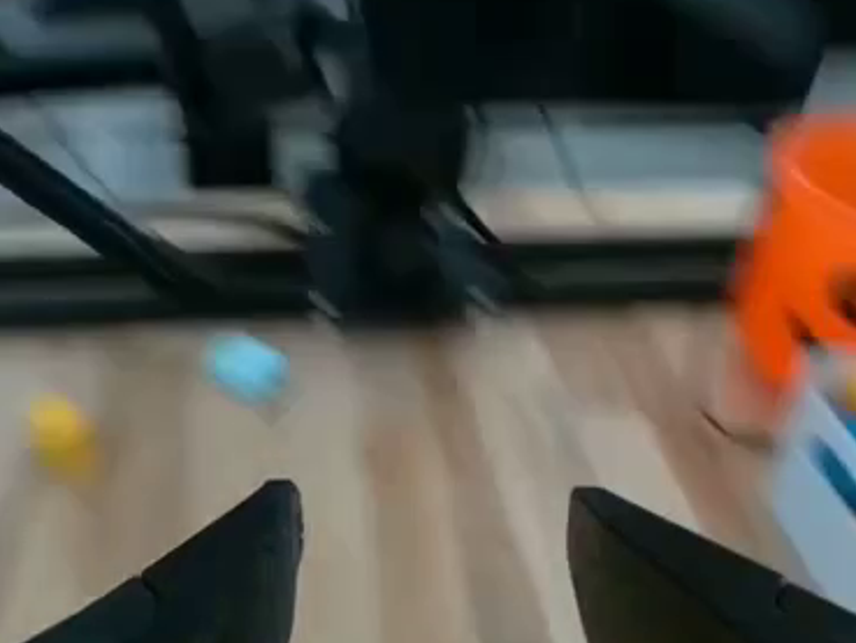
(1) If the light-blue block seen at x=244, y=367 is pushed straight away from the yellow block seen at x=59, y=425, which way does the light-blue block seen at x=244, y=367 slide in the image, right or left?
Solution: right
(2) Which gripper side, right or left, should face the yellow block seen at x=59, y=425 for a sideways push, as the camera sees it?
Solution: left
